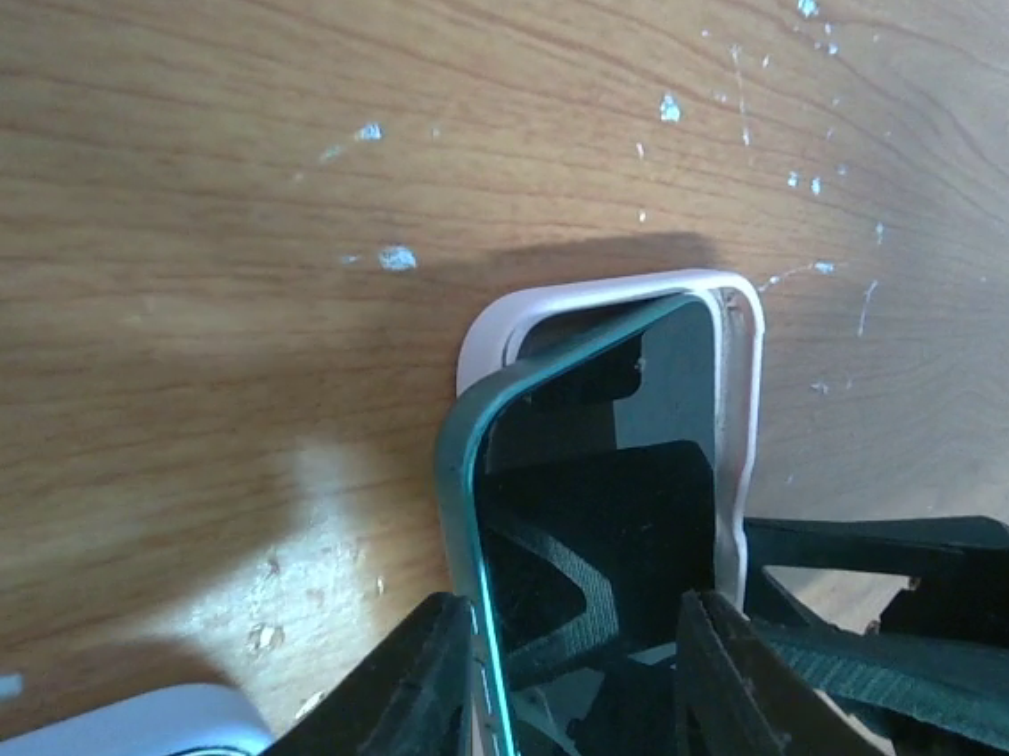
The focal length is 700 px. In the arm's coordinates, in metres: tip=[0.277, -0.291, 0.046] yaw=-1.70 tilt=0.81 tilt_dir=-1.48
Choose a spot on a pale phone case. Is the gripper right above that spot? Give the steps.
Pale phone case: at (740, 414)
Going straight down, the gripper lands at: (503, 592)
Offset right in the picture: about 0.079 m
Offset up in the picture: about 0.008 m
Picture right, in the arm's axes = (cos(yaw), sin(yaw)) = (cos(-1.70), sin(-1.70)) = (-0.129, -0.992)
Picture up, in the arm's axes = (-sin(yaw), cos(yaw)) = (0.992, -0.129)
Move = offset right * picture right + offset up * picture up = 0.079 * (-0.129, -0.992) + 0.008 * (0.992, -0.129) = (-0.002, -0.079) m
Target = tip + move = (0.277, -0.291) + (-0.002, -0.079) = (0.275, -0.370) m
Distance to move = sqrt((-0.002)^2 + (-0.079)^2) = 0.079 m
Lined up (within 0.02 m)? 0.079 >= 0.02, so no
